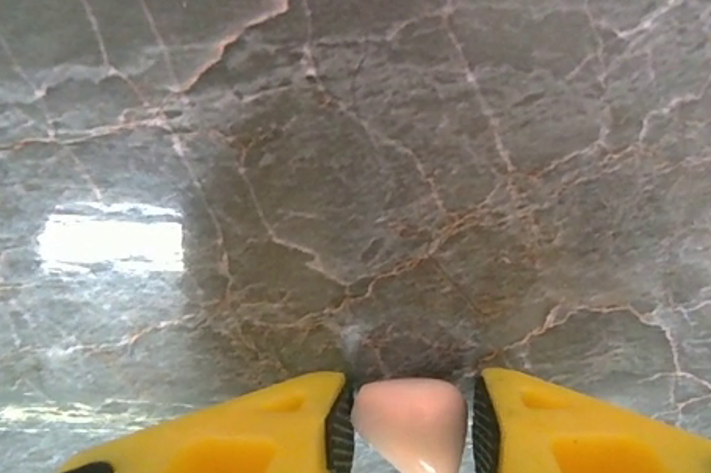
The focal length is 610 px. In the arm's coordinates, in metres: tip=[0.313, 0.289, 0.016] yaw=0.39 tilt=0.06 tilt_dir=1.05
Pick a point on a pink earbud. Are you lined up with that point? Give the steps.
Pink earbud: at (414, 420)
Where the gripper would land: (414, 395)
Offset right in the image ≈ 0.000 m
Offset up in the image ≈ 0.001 m
Image right, in the arm's axes = (cos(yaw), sin(yaw)) = (cos(0.39), sin(0.39)) = (0.925, 0.380)
Image up, in the arm's axes = (-sin(yaw), cos(yaw)) = (-0.380, 0.925)
Move = offset right · image right + offset up · image up = 0.000 · (0.925, 0.380) + 0.001 · (-0.380, 0.925) = (0.000, 0.001) m
New position = tip + move = (0.313, 0.289) + (0.000, 0.001) = (0.313, 0.290) m
Distance to move = √(0.000² + 0.001²) = 0.001 m
Lined up (within 0.02 m)? 0.001 < 0.02, so yes
